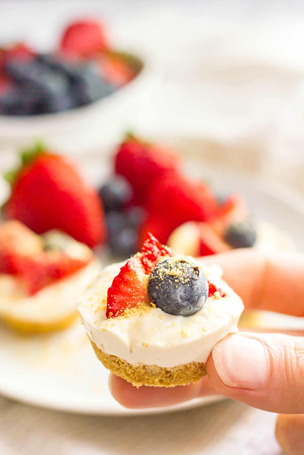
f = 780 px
Query: Checking: how far is the pile of blueberry near (120, 216) from the graham cracker crust near (152, 371)? Tell me briefly.
Result: roughly 151 millimeters
Query: Checking: how far is the red strawberry near (55, 198) from the whole blueberry near (177, 286)? Tell me briefly.
Result: roughly 143 millimeters
Query: Checking: how far is point (16, 83) from point (29, 160)? Tell me briefly.
Result: roughly 89 millimeters
Query: Checking: how far is point (7, 82) from point (147, 287)? Tell me briefly.
Result: roughly 249 millimeters
Query: Depth reading at point (7, 82)? Tell me briefly.
Result: That's 434 millimeters.
Query: Say the depth of the pile of blueberry near (120, 216). Tell me briefly.
Result: It's about 362 millimeters away.
Query: which one closer to camera, the red strawberry near (55, 198) or the whole blueberry near (177, 286)? Tell me briefly.
Result: Looks like the whole blueberry.
